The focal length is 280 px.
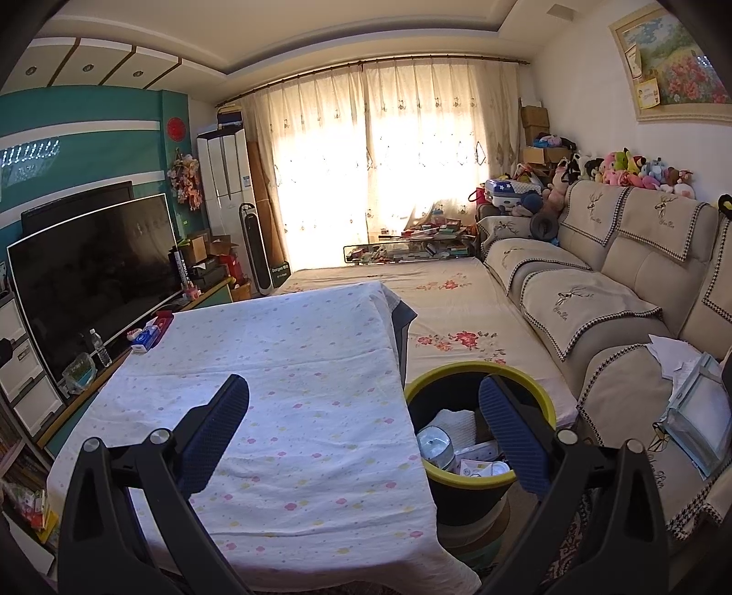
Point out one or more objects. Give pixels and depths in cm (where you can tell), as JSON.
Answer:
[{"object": "beige sofa", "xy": [618, 298]}, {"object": "flowered mattress", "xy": [449, 293], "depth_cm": 185.2}, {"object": "plastic bag", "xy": [696, 412]}]

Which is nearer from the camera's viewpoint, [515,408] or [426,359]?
[515,408]

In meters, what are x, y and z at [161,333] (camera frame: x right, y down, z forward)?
(-0.505, 0.086, 0.569)

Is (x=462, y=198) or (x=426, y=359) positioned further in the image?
(x=462, y=198)

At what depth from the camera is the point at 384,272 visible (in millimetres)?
2438

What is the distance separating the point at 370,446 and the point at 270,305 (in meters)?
0.435

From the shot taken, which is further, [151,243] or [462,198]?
[462,198]

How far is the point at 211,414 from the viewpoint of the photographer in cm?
8.3

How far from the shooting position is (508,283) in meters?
1.560

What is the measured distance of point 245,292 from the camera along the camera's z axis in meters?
2.535

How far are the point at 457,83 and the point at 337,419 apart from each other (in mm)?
3146

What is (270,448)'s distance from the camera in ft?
0.919

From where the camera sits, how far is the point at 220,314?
2.023 feet

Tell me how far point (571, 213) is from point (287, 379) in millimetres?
2184

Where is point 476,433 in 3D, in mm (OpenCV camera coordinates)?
(177, 209, 378)

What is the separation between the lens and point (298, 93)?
238.8cm

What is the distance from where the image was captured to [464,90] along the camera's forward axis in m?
2.168

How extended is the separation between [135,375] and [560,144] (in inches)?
117.10
